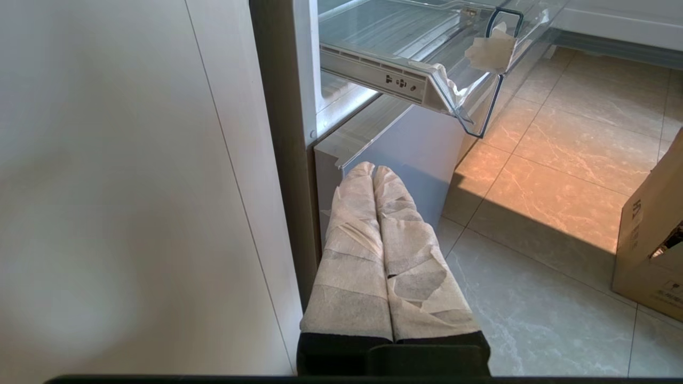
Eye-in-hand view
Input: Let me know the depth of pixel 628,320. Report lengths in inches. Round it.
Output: It's about 42 inches away.
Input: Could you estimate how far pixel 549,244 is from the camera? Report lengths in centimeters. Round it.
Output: The depth is 125 centimeters.
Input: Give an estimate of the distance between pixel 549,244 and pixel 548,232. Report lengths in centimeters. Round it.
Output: I get 6 centimeters.
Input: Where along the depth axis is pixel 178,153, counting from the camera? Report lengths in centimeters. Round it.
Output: It's about 31 centimeters away.
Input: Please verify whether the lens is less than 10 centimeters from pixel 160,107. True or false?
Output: false
